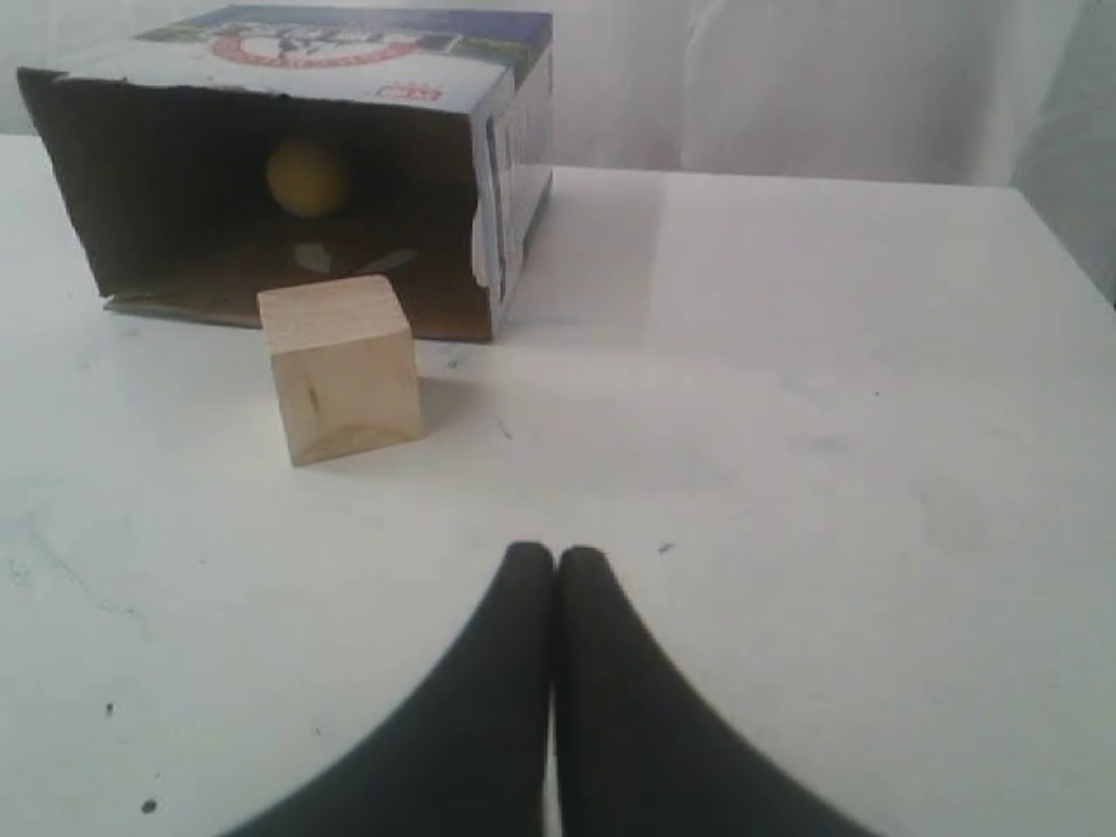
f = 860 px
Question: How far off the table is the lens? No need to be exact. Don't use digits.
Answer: Twenty-five centimetres.

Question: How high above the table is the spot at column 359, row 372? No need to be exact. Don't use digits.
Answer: Four centimetres.

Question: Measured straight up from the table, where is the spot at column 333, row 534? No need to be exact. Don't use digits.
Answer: Zero centimetres.

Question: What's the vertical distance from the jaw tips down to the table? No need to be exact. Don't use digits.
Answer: Sixteen centimetres.

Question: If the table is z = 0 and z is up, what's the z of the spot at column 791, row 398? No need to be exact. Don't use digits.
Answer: Zero centimetres.

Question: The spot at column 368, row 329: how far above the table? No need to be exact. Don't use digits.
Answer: Six centimetres.

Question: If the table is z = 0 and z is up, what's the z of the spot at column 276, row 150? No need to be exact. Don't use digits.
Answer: Four centimetres.

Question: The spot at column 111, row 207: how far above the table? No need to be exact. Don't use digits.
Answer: Six centimetres.

